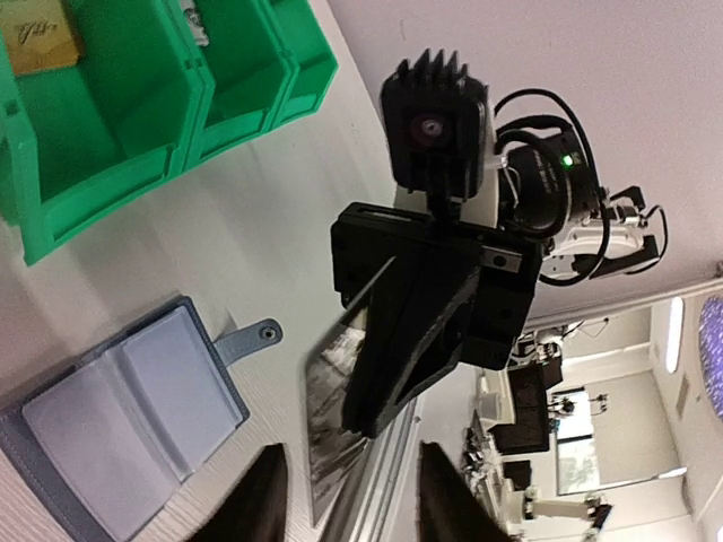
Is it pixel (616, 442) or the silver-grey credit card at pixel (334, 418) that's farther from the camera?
pixel (616, 442)
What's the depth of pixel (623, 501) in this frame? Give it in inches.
125.0 in
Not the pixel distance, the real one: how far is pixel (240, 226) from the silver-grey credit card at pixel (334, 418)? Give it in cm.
22.8 cm
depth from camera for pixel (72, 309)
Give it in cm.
17.7 cm
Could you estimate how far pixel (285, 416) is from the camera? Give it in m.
0.317 m
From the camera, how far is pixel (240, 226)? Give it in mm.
322 mm
